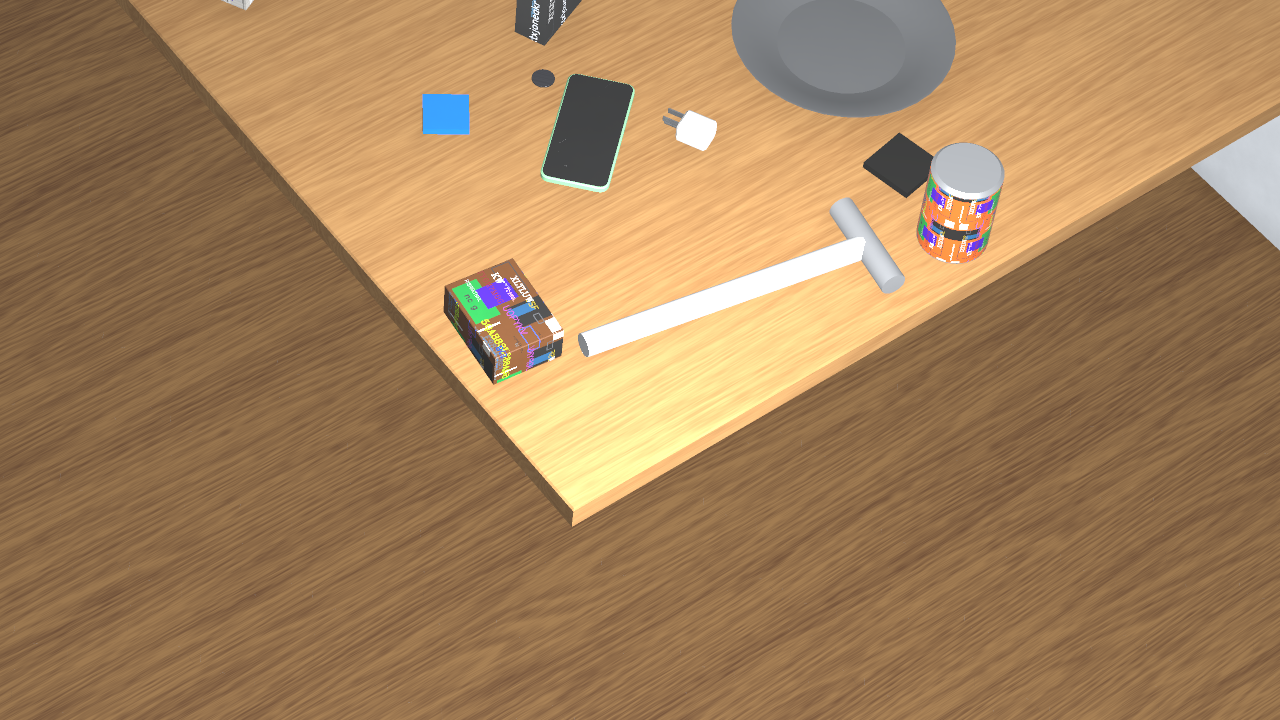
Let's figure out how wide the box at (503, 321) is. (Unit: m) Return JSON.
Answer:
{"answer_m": 0.09}
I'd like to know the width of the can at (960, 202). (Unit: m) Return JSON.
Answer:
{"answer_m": 0.07}
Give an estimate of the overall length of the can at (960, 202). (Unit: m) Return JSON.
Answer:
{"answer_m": 0.12}
